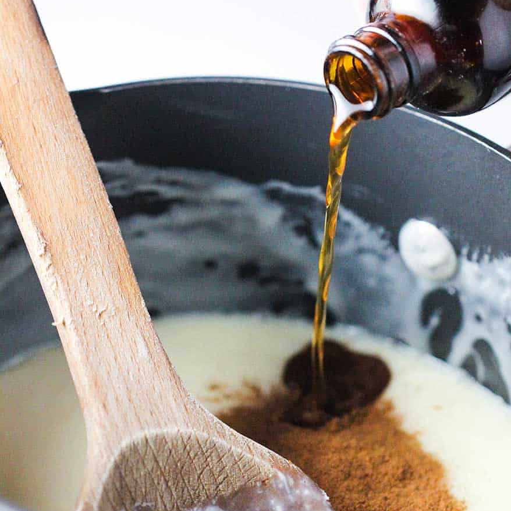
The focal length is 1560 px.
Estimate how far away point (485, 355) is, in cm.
51.0
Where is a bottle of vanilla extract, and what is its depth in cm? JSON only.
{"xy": [454, 18], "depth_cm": 41.7}
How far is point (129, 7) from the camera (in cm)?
64.3
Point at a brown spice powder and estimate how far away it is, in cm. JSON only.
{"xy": [353, 460], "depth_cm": 47.1}
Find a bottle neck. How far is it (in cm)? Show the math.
Pixel: (369, 71)
Edges: (344, 36), (396, 107)
Size in the image = √((396 − 344)² + (107 − 36)²) = 88 px
Physical size ≈ 2.3 cm
Depth = focal length × physical size ÷ size in the image = 1560 × 2.3 ÷ 88 = 40.8 cm
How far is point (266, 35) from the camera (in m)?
0.62
